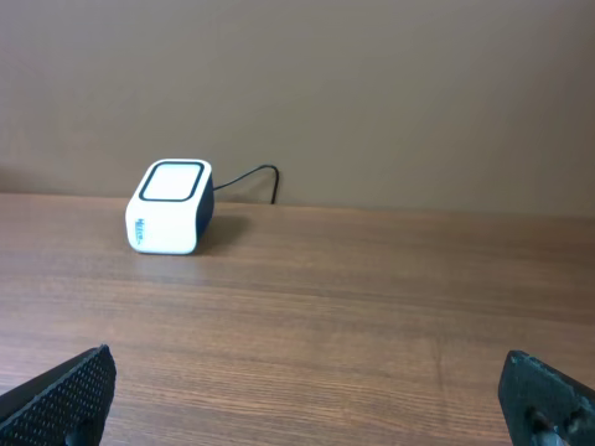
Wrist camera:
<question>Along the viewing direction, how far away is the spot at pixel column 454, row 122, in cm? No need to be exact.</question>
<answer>55 cm</answer>
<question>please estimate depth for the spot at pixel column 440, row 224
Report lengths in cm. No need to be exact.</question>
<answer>57 cm</answer>
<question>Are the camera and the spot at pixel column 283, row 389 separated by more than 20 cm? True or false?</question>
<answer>True</answer>
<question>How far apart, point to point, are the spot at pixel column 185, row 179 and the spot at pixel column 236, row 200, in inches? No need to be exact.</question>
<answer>6 in</answer>
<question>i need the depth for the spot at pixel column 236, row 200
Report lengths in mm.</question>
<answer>660 mm</answer>
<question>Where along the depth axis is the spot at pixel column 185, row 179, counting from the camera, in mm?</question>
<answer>523 mm</answer>
